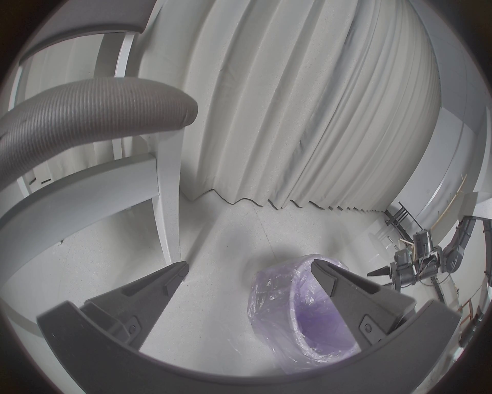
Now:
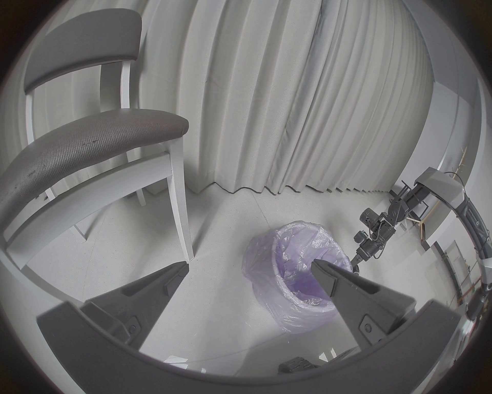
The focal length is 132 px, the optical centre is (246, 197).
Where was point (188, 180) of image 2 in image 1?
[184, 184]
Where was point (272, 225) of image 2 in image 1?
[273, 243]
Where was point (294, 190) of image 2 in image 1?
[296, 205]
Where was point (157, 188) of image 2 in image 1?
hidden
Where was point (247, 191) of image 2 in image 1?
[249, 203]
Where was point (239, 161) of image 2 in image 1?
[245, 169]
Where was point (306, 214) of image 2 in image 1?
[308, 233]
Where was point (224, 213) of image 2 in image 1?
[222, 226]
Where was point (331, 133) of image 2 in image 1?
[343, 150]
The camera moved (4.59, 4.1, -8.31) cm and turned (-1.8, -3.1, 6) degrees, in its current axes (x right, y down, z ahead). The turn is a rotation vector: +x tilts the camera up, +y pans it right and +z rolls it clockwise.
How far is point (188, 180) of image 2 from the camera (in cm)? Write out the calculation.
Same point in image 1: (184, 184)
Lens distortion: small
With the camera's turn undone = (184, 184) rotated by (1.8, 3.1, -6) degrees = (191, 186)
Disparity in y = 186 - 180 = 6 px, too small to triangulate
Estimated depth: about 65.4 cm
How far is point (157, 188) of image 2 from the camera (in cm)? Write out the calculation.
Same point in image 1: hidden, so can't triangulate
Estimated depth: about 60.3 cm
